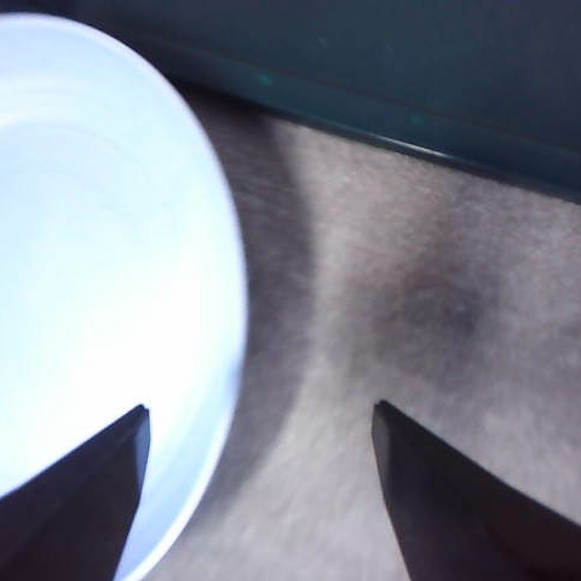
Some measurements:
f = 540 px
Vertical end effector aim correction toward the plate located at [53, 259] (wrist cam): Up.
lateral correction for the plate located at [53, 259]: 74 mm left.
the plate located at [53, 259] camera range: 196 mm.
